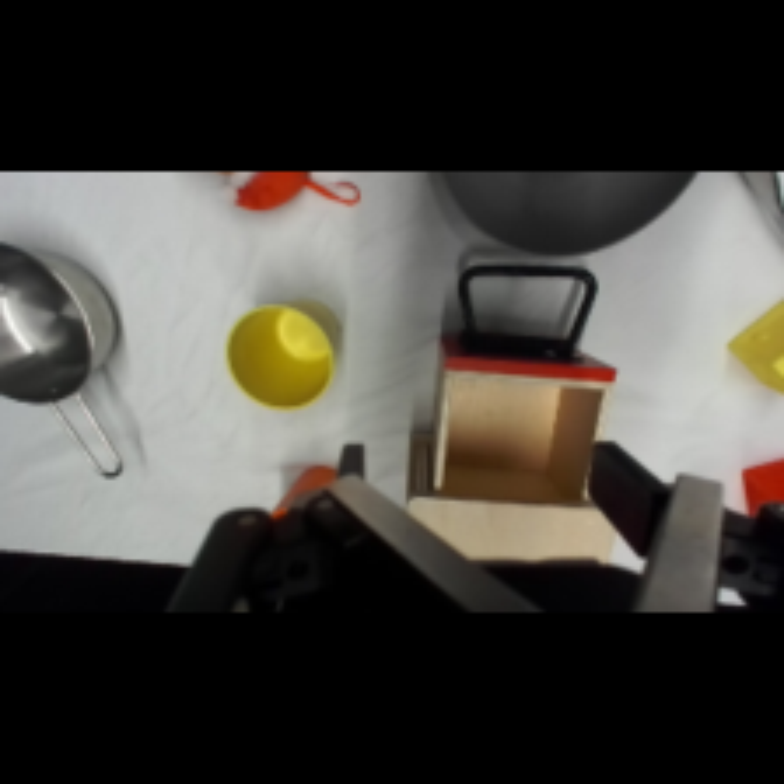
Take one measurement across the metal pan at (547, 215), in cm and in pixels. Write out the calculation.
Physical size ≈ 12.6 cm
Opposite edges: (467, 213), (663, 213)
Size in the image = 663 - 467 = 196 px
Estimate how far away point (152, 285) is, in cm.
37.7
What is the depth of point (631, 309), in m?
0.362
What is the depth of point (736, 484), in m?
0.415
